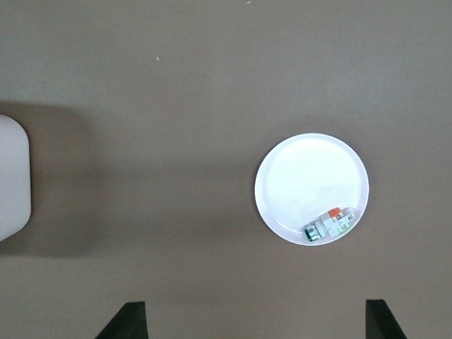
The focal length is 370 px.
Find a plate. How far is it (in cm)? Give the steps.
Location: (312, 175)
Opposite edges: (255, 189), (368, 189)
Size in pixels = 368 - 255 = 113 px
Physical size ≈ 18.4 cm
Depth = focal length * physical size / size in pixels = 370 * 18.4 / 113 = 60.2 cm
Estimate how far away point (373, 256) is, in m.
0.63
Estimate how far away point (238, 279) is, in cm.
63.9
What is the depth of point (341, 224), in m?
0.60
